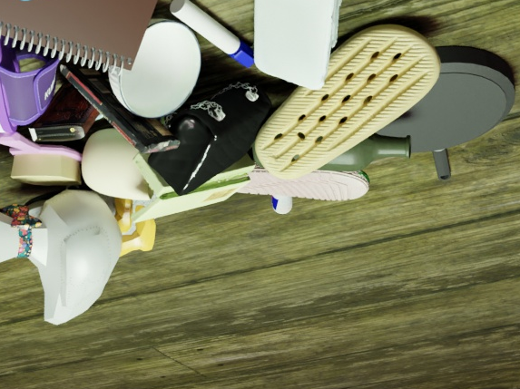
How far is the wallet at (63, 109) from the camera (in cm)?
101.4
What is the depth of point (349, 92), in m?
1.01
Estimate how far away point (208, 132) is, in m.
1.00
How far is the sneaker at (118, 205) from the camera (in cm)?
128.8
